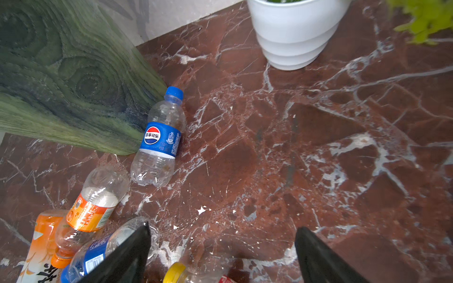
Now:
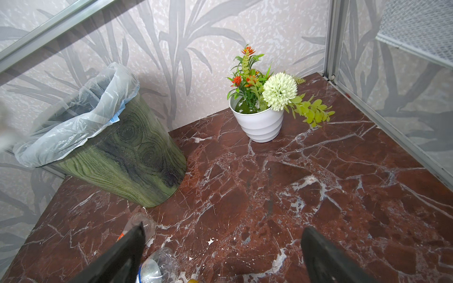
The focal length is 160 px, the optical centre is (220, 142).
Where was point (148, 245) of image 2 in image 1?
[123, 203]
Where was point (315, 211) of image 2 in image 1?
[361, 190]
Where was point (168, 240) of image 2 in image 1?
[147, 200]
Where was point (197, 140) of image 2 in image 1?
[183, 60]
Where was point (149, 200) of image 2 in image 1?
[117, 149]
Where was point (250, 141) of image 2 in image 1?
[268, 66]
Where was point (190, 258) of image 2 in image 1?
[175, 227]
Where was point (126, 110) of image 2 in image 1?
out of view
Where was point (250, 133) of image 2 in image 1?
[270, 52]
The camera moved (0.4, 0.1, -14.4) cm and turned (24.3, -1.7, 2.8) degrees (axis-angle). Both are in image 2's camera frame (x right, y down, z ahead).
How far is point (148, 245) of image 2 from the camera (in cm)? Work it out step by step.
In image 1: (123, 203)
Lens distortion: small, but non-square pixels can throw off triangulation
Estimated depth ≈ 37.2 cm
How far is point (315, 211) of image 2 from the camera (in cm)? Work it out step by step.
In image 1: (361, 190)
Lens distortion: small, but non-square pixels can throw off triangulation
Estimated depth ≈ 29.3 cm
